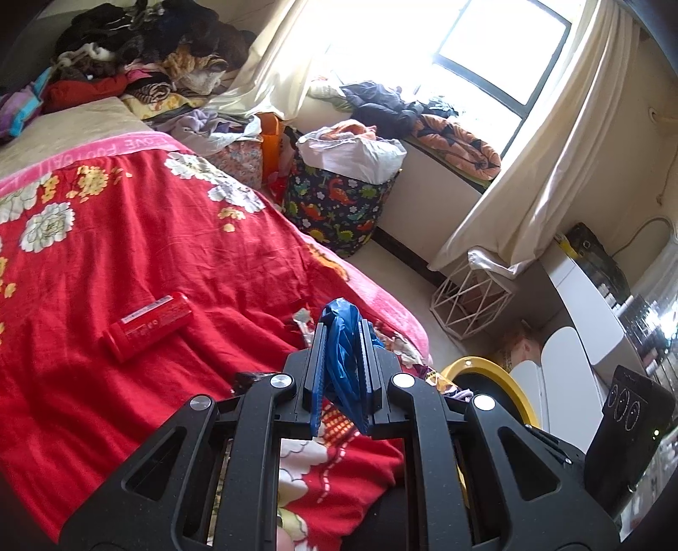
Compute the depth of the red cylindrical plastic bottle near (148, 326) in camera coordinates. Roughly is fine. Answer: approx. 18 cm
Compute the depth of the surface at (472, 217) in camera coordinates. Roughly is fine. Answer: approx. 117 cm
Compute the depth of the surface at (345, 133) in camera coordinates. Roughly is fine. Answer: approx. 107 cm
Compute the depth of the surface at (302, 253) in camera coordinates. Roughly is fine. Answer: approx. 39 cm
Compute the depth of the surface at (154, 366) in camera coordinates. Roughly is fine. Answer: approx. 18 cm
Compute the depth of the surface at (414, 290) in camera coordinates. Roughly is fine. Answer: approx. 145 cm
